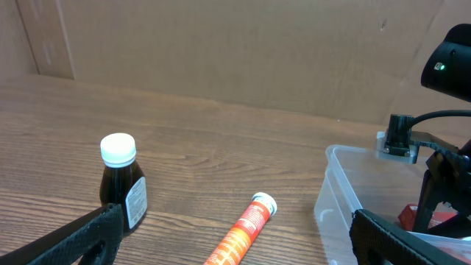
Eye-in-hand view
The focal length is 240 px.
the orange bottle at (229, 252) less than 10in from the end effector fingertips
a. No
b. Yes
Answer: b
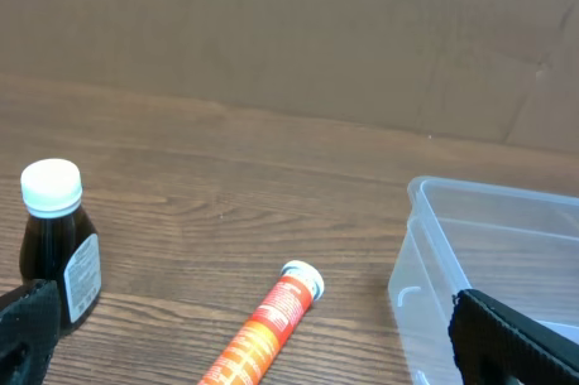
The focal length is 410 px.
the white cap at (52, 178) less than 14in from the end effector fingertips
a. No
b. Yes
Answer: b
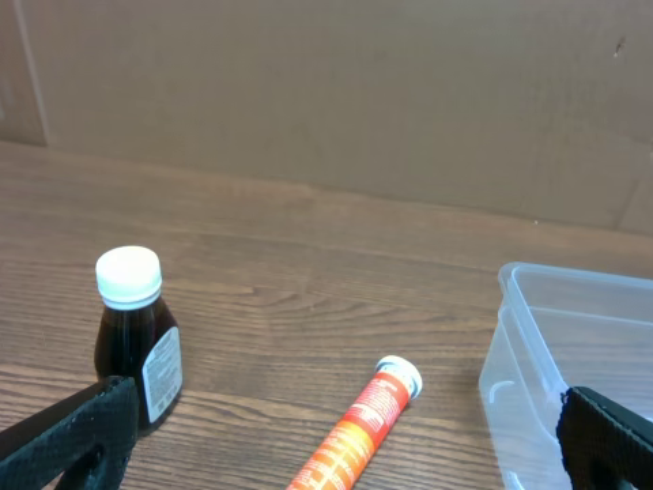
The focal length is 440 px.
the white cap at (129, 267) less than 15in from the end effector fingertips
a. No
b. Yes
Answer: b
